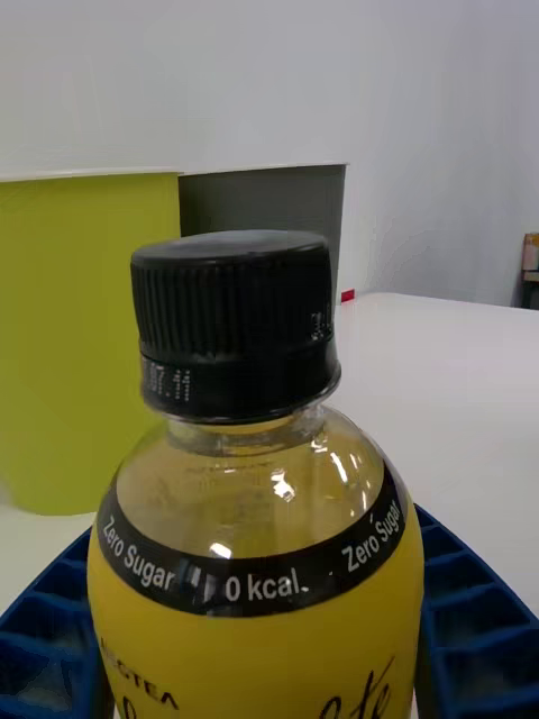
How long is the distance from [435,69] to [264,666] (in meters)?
1.015

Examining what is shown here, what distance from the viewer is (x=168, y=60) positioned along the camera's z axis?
46.7 centimetres

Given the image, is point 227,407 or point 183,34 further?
point 183,34

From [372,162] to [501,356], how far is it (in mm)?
416

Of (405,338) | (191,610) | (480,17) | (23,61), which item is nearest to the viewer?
(191,610)

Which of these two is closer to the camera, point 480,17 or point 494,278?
point 480,17

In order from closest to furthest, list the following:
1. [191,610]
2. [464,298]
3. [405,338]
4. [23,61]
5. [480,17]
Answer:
[191,610] < [23,61] < [405,338] < [480,17] < [464,298]

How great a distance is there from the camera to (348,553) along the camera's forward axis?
7.8 cm

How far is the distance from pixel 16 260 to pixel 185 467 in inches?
8.38

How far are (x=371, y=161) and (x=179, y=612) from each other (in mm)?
801

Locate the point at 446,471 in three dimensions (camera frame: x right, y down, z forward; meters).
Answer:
(0.137, 0.084, 0.338)

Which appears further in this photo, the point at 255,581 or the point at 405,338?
the point at 405,338

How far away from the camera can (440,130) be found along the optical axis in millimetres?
886

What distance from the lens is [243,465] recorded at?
82mm

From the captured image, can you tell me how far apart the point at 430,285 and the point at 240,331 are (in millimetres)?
1023

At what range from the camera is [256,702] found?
0.242 ft

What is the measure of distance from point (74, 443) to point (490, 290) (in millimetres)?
1279

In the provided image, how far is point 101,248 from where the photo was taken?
0.851ft

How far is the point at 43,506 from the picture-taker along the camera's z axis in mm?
321

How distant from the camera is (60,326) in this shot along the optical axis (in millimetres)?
265

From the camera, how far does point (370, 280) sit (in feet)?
2.710

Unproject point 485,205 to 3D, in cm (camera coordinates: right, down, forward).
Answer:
(56.1, -40.4, 112.9)

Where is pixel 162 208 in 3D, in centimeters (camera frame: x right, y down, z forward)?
(-6.9, -10.0, 28.8)
